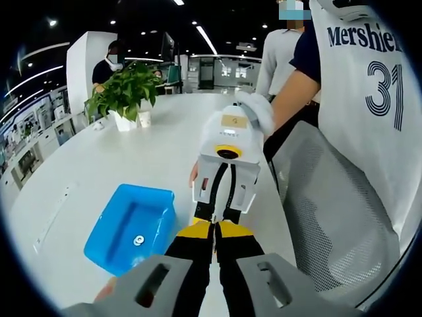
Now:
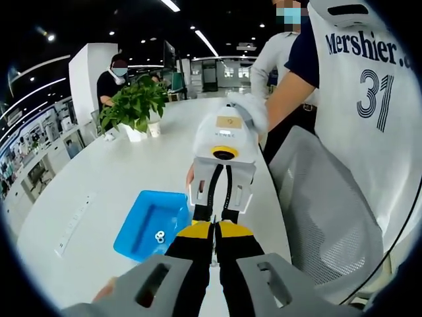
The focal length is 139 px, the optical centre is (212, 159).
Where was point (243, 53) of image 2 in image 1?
[242, 53]
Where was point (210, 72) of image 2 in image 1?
[208, 70]
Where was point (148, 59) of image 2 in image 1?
[147, 52]
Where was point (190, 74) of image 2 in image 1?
[187, 71]
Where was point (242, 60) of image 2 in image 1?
[240, 60]
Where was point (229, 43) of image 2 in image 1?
[229, 42]
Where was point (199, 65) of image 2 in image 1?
[197, 62]
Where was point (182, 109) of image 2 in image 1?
[177, 103]
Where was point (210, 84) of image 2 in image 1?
[206, 82]
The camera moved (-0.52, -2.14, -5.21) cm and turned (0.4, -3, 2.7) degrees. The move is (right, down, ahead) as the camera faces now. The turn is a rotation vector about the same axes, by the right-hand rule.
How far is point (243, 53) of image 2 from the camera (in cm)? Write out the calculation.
In image 1: (242, 53)
Lens distortion: too large to triangulate
Estimated depth ≈ 456.0 cm
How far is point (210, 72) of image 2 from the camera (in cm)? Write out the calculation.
In image 1: (208, 70)
Lens distortion: too large to triangulate
Estimated depth ≈ 510.3 cm
